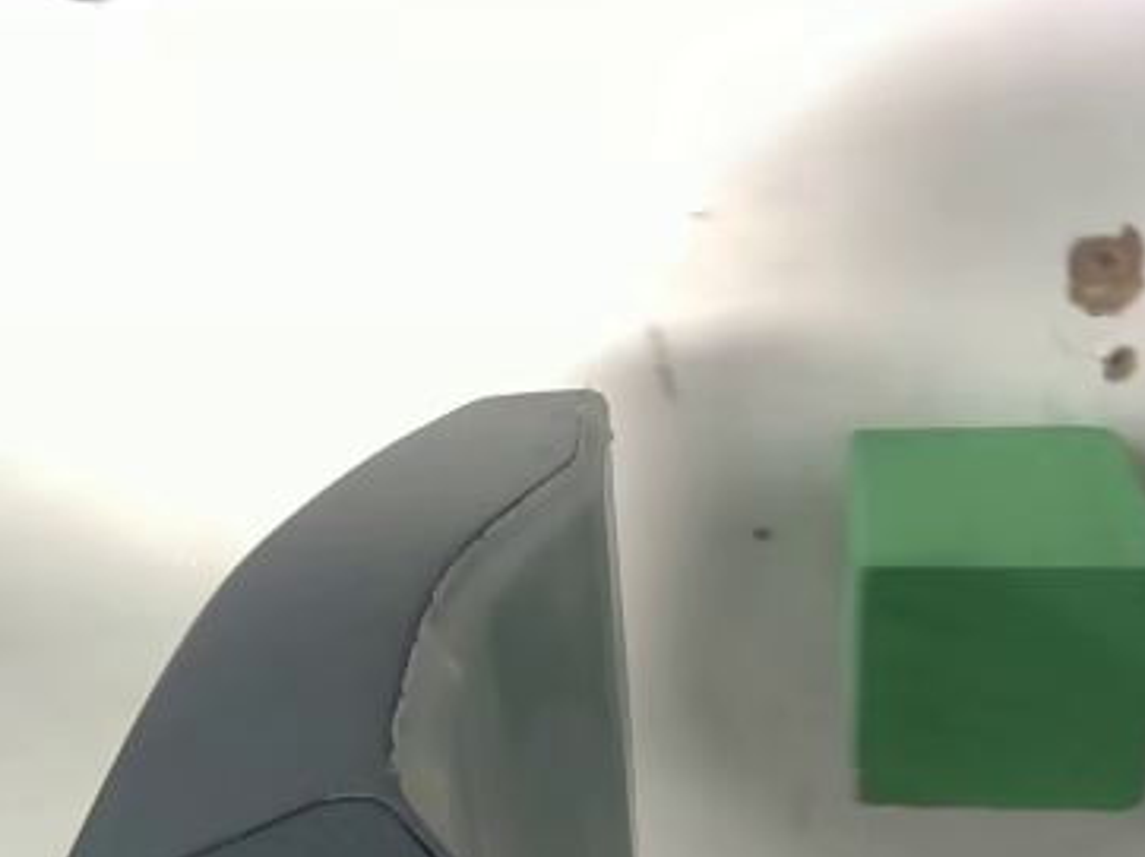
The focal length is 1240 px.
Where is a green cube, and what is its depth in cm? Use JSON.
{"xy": [1013, 561], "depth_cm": 15.3}
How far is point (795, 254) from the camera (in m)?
0.18
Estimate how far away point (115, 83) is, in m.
0.18
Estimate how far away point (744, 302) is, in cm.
18.1
